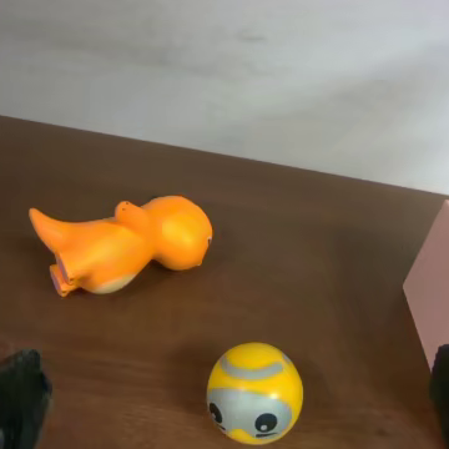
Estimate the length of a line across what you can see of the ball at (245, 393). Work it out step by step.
True size ≈ 5.7 cm
Opposite edges: (207, 393), (302, 393)
Apparent size = 302 - 207 = 95 px
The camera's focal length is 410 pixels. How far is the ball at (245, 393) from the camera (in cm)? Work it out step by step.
Depth = focal length × true size / apparent size = 410 × 5.7 / 95 = 24.6 cm
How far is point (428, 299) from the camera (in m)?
0.349
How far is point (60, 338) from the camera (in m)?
0.293
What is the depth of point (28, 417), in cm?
8.7
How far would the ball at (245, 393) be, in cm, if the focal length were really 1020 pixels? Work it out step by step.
Depth = focal length × true size / apparent size = 1020 × 5.7 / 95 = 61.2 cm
